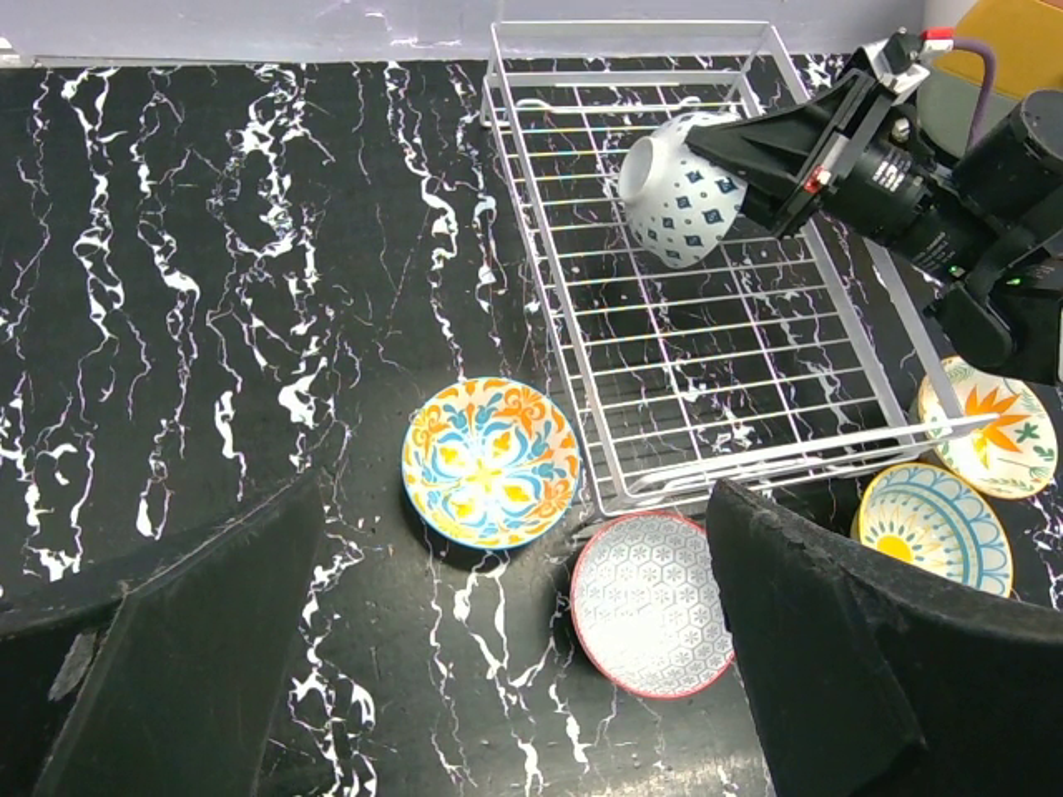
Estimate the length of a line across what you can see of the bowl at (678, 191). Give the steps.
Actual size ≈ 10.3 cm
Opposite edges: (671, 118), (692, 264)
Size in the image = √((692 - 671)² + (264 - 118)²) = 148 px
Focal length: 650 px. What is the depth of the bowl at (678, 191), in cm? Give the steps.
Distance = focal length · actual size / size in the image = 650 · 10.3 / 148 = 45.2 cm
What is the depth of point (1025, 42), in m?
0.570
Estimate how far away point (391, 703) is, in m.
0.424
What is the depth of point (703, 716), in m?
0.452
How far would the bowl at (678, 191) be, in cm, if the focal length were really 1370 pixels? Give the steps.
Distance = focal length · actual size / size in the image = 1370 · 10.3 / 148 = 95.3 cm
